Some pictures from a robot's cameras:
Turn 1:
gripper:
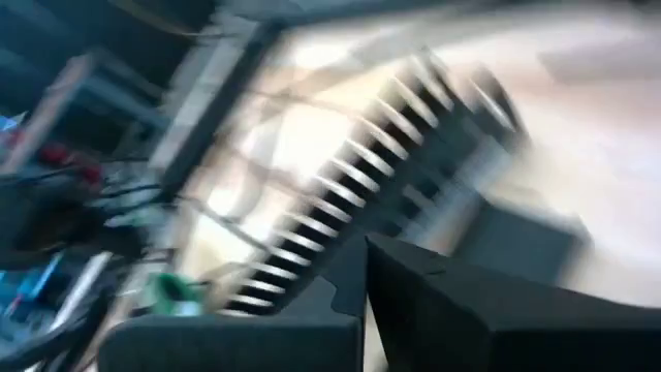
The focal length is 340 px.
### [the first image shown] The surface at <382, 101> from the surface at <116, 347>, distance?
They're about 26.4 cm apart.

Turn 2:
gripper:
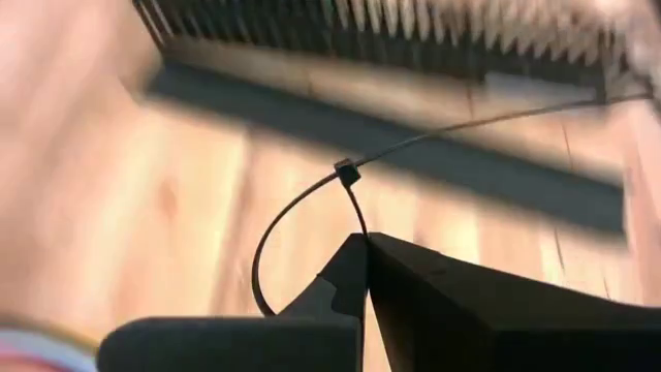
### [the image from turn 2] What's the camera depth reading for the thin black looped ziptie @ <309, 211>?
Approximately 24.5 cm.

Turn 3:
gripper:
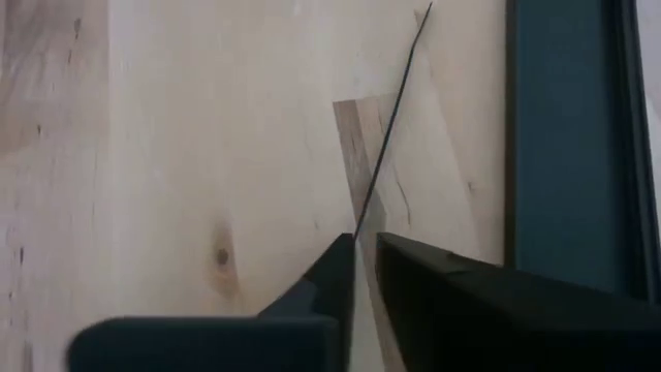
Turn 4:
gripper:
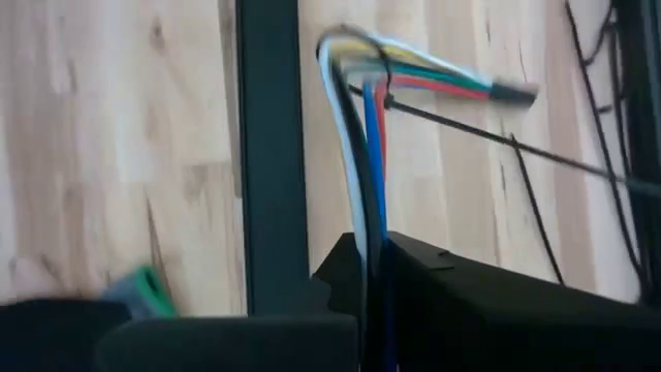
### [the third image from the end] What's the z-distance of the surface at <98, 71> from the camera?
Roughly 29.5 cm.

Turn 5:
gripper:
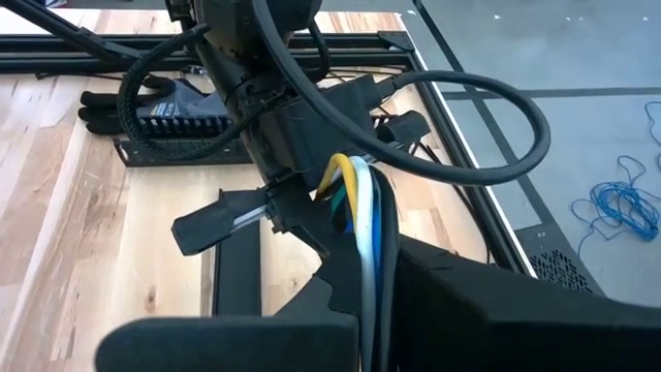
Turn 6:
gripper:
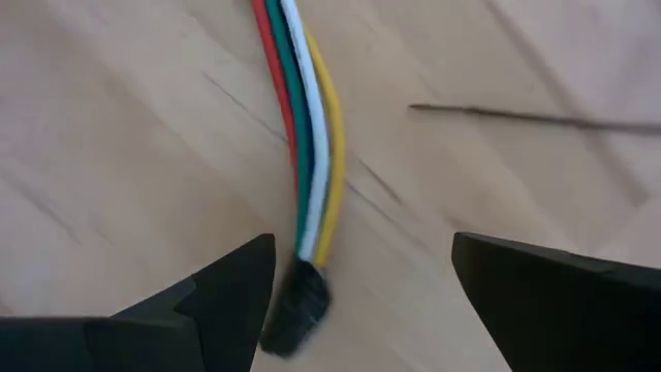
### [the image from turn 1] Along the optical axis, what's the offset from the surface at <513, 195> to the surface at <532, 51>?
The surface at <532, 51> is farther by 2.8 cm.

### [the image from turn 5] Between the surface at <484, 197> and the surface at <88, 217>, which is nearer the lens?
the surface at <88, 217>

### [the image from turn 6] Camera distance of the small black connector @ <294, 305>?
13.0 cm from the camera.

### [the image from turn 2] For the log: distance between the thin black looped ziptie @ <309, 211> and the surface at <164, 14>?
Just about 22.6 cm.

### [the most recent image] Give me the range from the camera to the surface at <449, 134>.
About 14.0 cm.

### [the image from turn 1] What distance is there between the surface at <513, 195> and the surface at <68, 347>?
About 54.9 cm.

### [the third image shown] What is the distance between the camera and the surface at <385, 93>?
14.0 cm, roughly.

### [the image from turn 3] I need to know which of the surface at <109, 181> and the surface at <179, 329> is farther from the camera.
Probably the surface at <109, 181>.

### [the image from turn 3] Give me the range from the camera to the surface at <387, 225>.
Approximately 12.6 cm.

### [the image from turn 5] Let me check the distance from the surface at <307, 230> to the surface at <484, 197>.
It's about 33.1 cm.

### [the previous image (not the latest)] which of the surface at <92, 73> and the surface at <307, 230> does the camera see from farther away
Probably the surface at <92, 73>.

